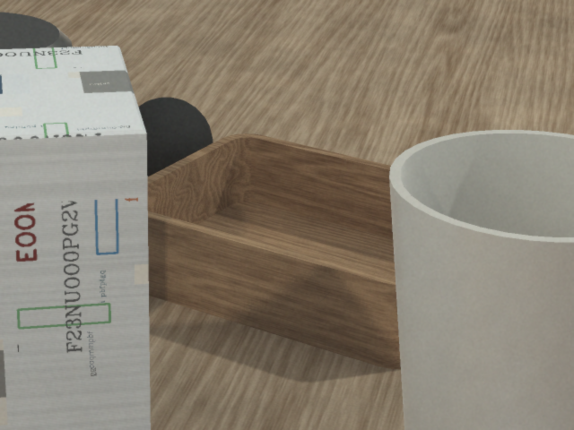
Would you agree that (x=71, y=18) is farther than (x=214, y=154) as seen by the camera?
Yes

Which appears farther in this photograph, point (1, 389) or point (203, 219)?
point (203, 219)

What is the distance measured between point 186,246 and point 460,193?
158 mm

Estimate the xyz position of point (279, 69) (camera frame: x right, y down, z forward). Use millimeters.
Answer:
(-4, -84, 870)

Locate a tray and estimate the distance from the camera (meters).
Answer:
(288, 216), 0.666 meters

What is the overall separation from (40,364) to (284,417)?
0.165m

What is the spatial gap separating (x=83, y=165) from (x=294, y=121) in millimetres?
447

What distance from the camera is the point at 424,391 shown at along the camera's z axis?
1.376 feet

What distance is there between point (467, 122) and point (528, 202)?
0.343m

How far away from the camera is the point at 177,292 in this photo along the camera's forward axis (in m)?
0.589

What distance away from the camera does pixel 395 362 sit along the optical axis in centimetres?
54.7

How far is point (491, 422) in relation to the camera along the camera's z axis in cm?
40.7

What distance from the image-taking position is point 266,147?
26.21 inches

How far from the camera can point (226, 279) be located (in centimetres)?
57.3

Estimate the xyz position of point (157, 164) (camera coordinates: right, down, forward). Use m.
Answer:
(-0.058, -0.023, 0.675)

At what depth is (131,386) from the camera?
14.65 inches

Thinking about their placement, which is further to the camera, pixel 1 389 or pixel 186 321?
pixel 186 321

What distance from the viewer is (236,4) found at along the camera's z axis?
39.17 inches
